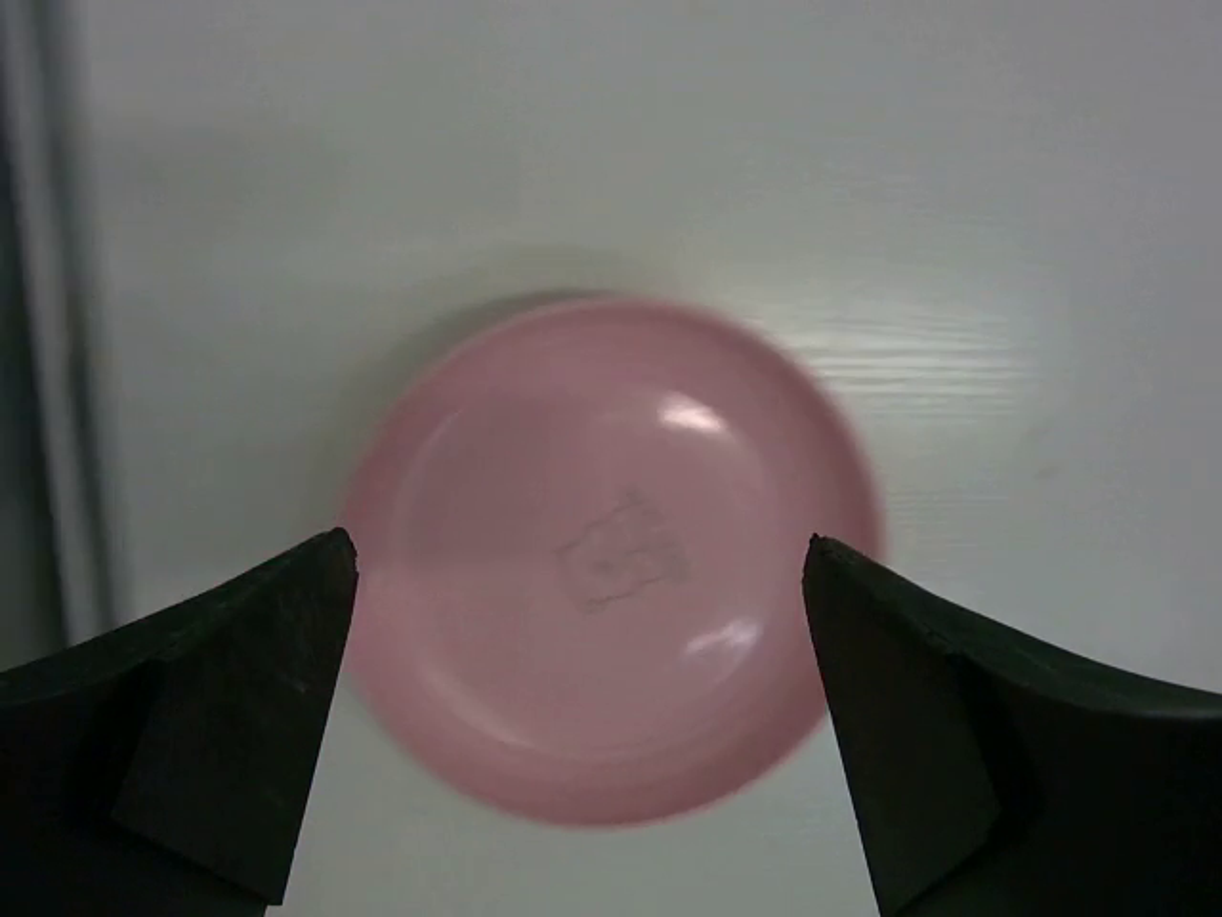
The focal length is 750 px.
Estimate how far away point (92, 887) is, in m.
0.07
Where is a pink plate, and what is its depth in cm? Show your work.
Position in the image: (583, 511)
Edges: (517, 813), (685, 309)
Span in pixels = sqrt((685 - 517)^2 + (813 - 309)^2) = 531 px
True span ≈ 19.9 cm
Depth = focal length * true span / span in pixels = 750 * 19.9 / 531 = 28.1 cm
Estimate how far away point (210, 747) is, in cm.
9.3
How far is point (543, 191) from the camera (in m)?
0.26
